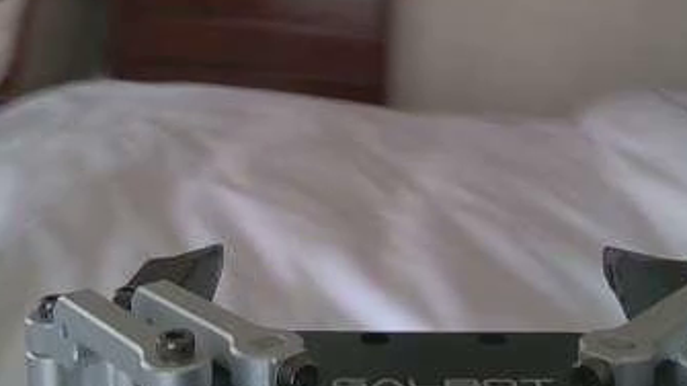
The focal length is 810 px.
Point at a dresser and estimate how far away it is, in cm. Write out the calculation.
Position in the image: (284, 21)
Edges: (109, 8), (389, 35)
Size in the image = √((389 - 109)² + (35 - 8)²) = 281 px
Physical size ≈ 113.2 cm
Depth = focal length × physical size / size in the image = 810 × 113.2 / 281 = 326.3 cm
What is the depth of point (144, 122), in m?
1.330
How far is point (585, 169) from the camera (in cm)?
122.7
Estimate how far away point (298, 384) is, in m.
0.118
